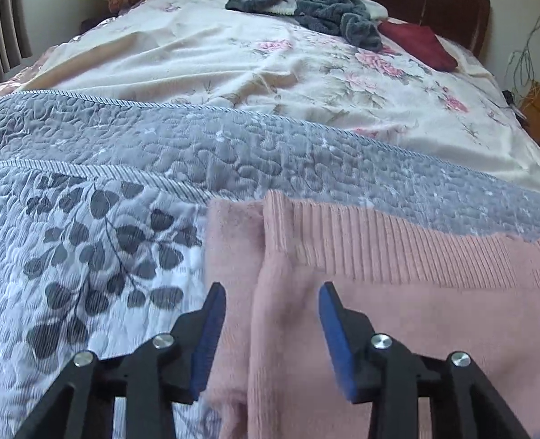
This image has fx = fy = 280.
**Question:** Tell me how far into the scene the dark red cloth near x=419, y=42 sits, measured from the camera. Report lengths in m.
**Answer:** The dark red cloth near x=419, y=42 appears at a camera distance of 0.836 meters.

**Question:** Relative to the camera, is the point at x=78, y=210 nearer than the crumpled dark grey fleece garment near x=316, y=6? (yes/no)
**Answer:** Yes.

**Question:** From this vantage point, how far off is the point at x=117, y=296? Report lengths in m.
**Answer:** Measured from the camera, the point at x=117, y=296 is 0.176 meters away.

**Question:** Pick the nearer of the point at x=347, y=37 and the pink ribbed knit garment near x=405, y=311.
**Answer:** Of the point at x=347, y=37 and the pink ribbed knit garment near x=405, y=311, the one in front from the camera's view is the pink ribbed knit garment near x=405, y=311.

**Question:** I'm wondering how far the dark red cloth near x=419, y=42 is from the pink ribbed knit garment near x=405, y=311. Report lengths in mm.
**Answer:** Going straight from the pink ribbed knit garment near x=405, y=311 to the dark red cloth near x=419, y=42 covers 1146 millimeters.

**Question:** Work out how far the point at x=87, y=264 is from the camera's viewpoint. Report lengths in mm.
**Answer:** The distance between the lens and the point at x=87, y=264 is 174 millimeters.

